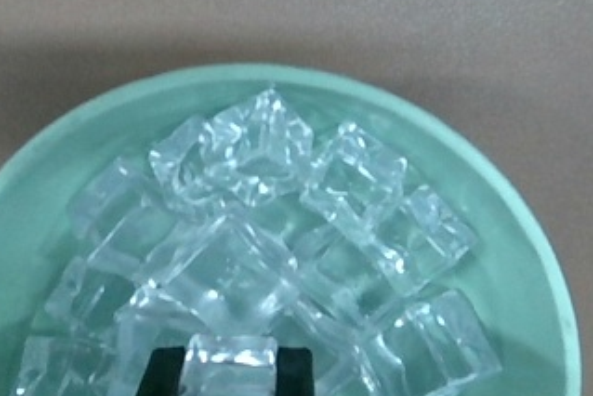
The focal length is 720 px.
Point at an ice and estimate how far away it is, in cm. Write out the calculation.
Pixel: (432, 352)
Endpoints: (371, 380), (481, 327)
Span in the image = sqrt((481 - 371)**2 + (380 - 327)**2) = 122 px
True span ~ 2.9 cm
Depth = focal length * true span / span in the image = 720 * 2.9 / 122 = 17.1 cm
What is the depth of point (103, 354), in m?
0.173
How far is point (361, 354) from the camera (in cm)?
17.2
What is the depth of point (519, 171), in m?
0.193
